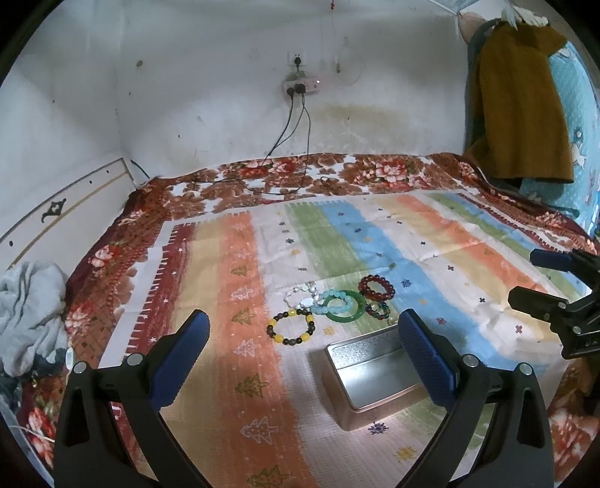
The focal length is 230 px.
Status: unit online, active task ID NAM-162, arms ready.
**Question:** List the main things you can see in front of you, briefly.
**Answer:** Bracelets, open metal tin, striped cloth, power plugs, hanging clothes

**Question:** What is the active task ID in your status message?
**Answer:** The active task ID is NAM-162.

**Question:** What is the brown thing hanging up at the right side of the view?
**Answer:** A piece of clothing

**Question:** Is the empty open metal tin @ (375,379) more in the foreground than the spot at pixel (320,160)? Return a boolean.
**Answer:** true

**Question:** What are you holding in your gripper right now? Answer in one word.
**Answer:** Nothing

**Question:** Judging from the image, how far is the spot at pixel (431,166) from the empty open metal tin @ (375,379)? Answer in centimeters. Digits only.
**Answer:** 119.1

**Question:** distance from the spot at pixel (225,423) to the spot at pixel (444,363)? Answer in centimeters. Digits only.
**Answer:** 26.5

